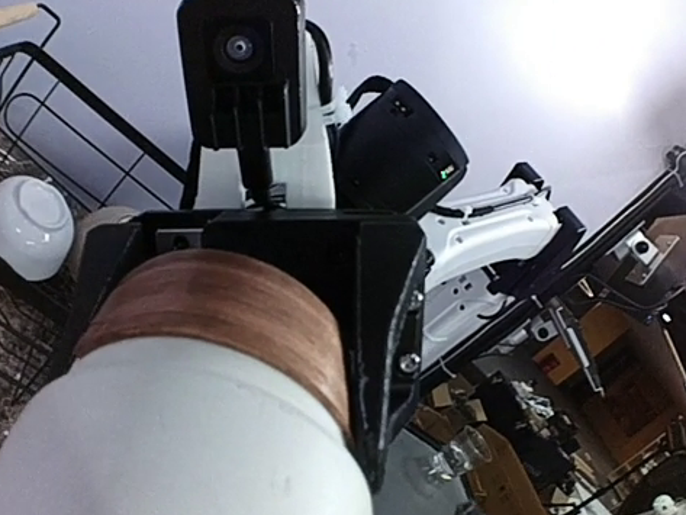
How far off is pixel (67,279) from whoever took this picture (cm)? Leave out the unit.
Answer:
48.9
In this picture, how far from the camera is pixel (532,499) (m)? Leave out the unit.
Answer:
1.964
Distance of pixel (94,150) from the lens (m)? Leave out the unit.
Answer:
0.620
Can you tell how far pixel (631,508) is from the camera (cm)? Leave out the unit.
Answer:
211.7
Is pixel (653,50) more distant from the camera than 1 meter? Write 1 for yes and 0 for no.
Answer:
0
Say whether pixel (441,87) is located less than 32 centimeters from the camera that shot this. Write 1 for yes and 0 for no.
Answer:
0
